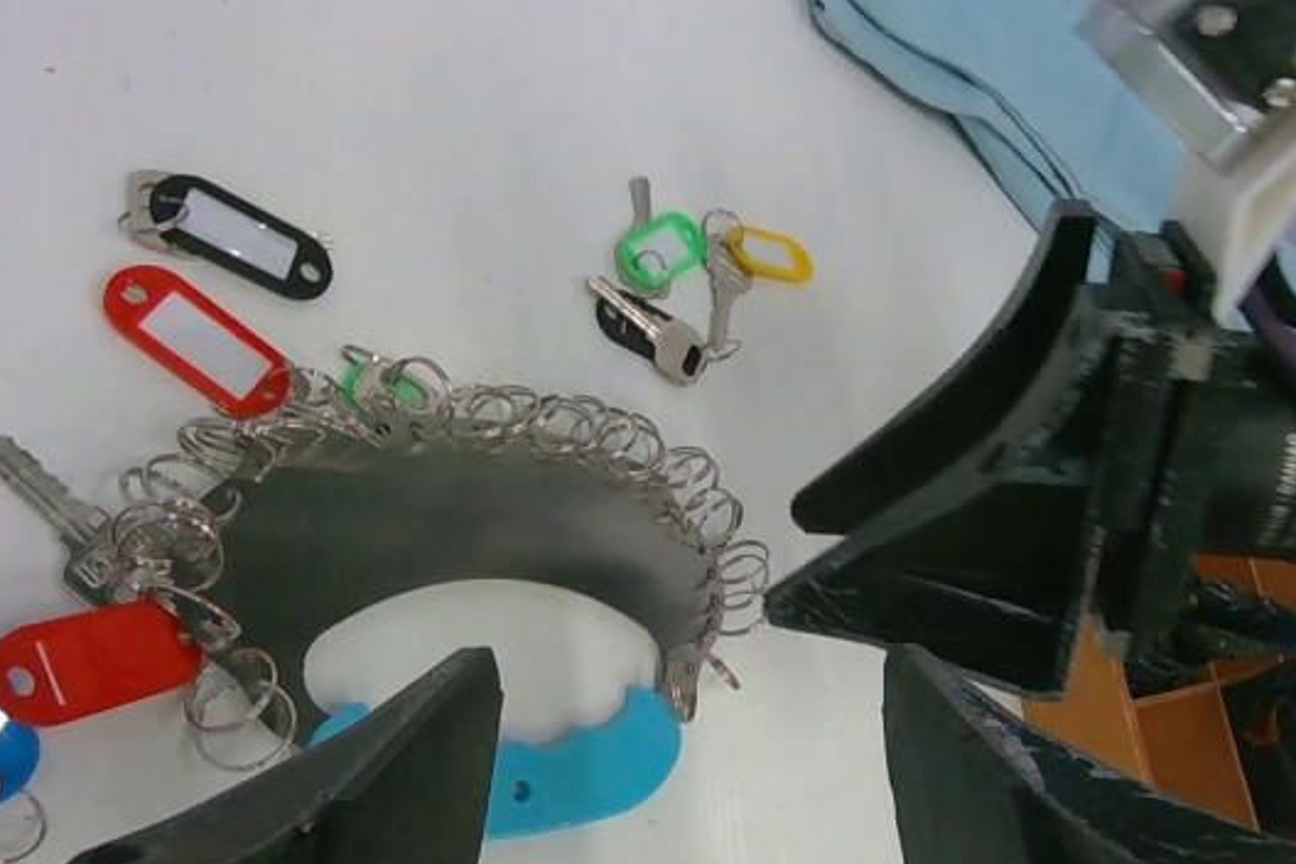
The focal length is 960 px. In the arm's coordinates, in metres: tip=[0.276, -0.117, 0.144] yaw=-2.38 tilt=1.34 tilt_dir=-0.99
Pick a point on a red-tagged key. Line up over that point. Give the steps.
Red-tagged key: at (79, 666)
Spot straight below the gripper: (380, 779)
Error right in the image ≈ -0.073 m
Error up in the image ≈ 0.017 m
Image right, in the arm's axes = (cos(yaw), sin(yaw)) = (cos(-2.38), sin(-2.38)) = (-0.724, -0.690)
Image up, in the arm's axes = (-sin(yaw), cos(yaw)) = (0.690, -0.724)
Move = error right * image right + error up * image up = -0.073 * (-0.724, -0.690) + 0.017 * (0.690, -0.724) = (0.065, 0.038) m
New position = tip + move = (0.276, -0.117) + (0.065, 0.038) = (0.341, -0.079) m
Distance to move = sqrt(0.065^2 + 0.038^2) = 0.075 m
Lined up already (within 0.02 m)? 0.075 >= 0.02, so no
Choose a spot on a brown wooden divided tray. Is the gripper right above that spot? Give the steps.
Brown wooden divided tray: at (1169, 740)
Spot straight below the gripper: (380, 779)
Error right in the image ≈ 0.378 m
Error up in the image ≈ 0.049 m
Image right, in the arm's axes = (cos(yaw), sin(yaw)) = (cos(-2.38), sin(-2.38)) = (-0.724, -0.690)
Image up, in the arm's axes = (-sin(yaw), cos(yaw)) = (0.690, -0.724)
Move = error right * image right + error up * image up = 0.378 * (-0.724, -0.690) + 0.049 * (0.690, -0.724) = (-0.240, -0.296) m
New position = tip + move = (0.276, -0.117) + (-0.240, -0.296) = (0.036, -0.413) m
Distance to move = sqrt((-0.240)^2 + (-0.296)^2) = 0.381 m
Lined up (within 0.02 m)? 0.381 >= 0.02, so no
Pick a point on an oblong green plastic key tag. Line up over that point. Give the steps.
Oblong green plastic key tag: at (673, 231)
Spot straight below the gripper: (380, 779)
Error right in the image ≈ 0.087 m
Error up in the image ≈ 0.217 m
Image right, in the arm's axes = (cos(yaw), sin(yaw)) = (cos(-2.38), sin(-2.38)) = (-0.724, -0.690)
Image up, in the arm's axes = (-sin(yaw), cos(yaw)) = (0.690, -0.724)
Move = error right * image right + error up * image up = 0.087 * (-0.724, -0.690) + 0.217 * (0.690, -0.724) = (0.087, -0.217) m
New position = tip + move = (0.276, -0.117) + (0.087, -0.217) = (0.363, -0.334) m
Distance to move = sqrt(0.087^2 + (-0.217)^2) = 0.234 m
Lined up already (within 0.02 m)? 0.234 >= 0.02, so no
